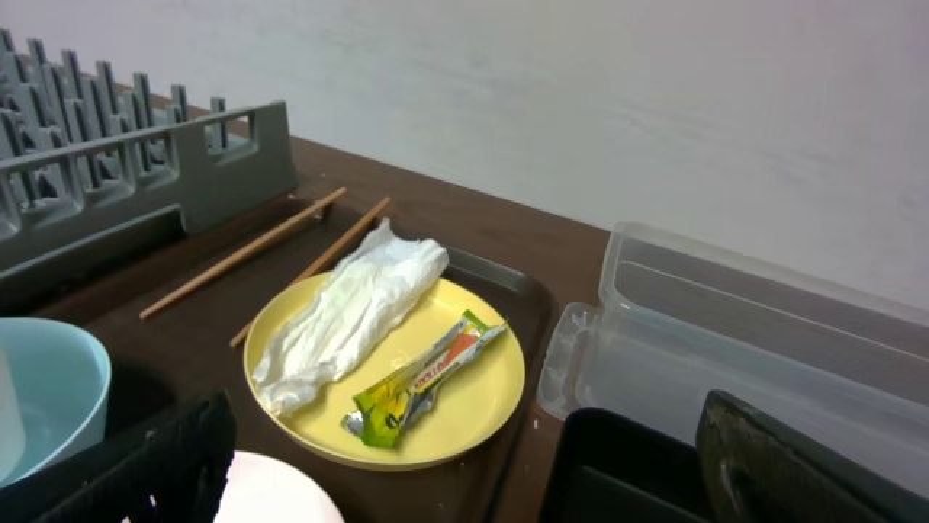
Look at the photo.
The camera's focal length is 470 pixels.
Looking at a transparency of this image from its reverse side, is the light-blue bowl @ (55, 356) to the right or left? right
Once the photo is flipped left to right, which side of the frame holds the dark-brown serving tray @ (176, 361), left or right? right
